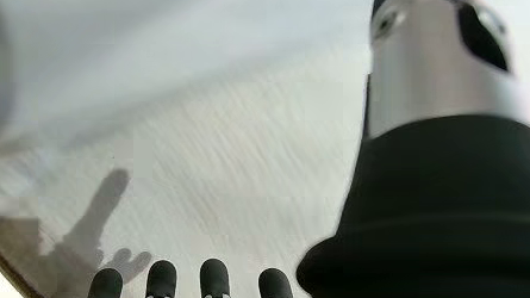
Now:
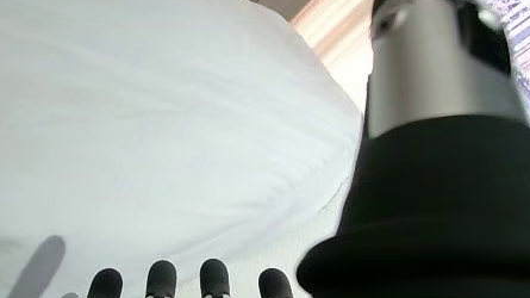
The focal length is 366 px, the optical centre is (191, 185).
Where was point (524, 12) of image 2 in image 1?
out of view
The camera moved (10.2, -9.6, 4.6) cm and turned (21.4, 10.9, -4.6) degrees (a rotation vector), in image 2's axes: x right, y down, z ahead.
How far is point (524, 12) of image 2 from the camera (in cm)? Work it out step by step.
Same point in image 1: out of view, so can't triangulate
Depth by eye ≈ 177.4 cm
